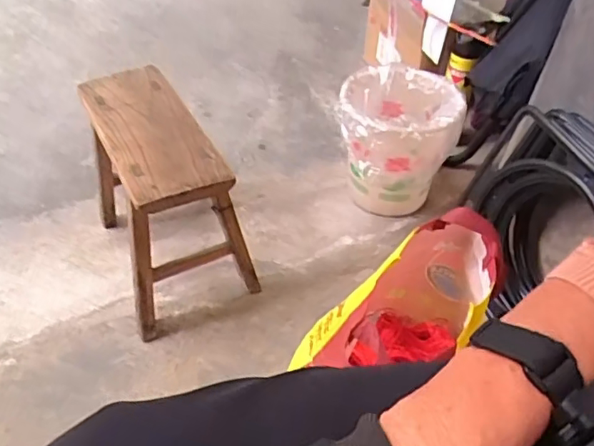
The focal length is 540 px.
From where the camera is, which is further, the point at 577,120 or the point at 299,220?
the point at 299,220

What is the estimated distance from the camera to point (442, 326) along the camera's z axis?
783mm

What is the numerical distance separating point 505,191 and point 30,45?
128.9 cm

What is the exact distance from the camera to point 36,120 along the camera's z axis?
1.258m

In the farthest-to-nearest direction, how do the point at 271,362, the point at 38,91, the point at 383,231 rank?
the point at 38,91, the point at 383,231, the point at 271,362

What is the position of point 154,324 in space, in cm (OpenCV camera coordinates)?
(-22.9, 16.3, 86.8)

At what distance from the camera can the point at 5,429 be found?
2.518ft

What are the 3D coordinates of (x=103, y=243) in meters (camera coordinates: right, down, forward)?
(-0.370, 0.039, 1.030)

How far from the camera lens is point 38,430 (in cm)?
76.7

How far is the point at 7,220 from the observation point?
41.48 inches

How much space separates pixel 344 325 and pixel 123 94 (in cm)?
51.8

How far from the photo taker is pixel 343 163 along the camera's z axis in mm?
1172

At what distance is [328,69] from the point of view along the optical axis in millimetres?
1415

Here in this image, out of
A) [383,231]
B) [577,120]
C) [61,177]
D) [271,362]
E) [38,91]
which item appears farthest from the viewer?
[38,91]

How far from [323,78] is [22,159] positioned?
73.7 centimetres

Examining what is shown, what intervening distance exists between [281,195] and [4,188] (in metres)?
0.573

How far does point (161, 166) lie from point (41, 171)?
21.43 inches

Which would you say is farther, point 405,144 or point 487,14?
point 487,14

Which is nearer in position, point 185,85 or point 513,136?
point 513,136

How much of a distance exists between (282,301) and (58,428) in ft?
1.267

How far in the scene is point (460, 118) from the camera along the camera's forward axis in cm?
89.1

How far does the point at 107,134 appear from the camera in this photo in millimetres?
802

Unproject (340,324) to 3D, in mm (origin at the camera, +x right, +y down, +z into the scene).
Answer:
(55, 130, 693)
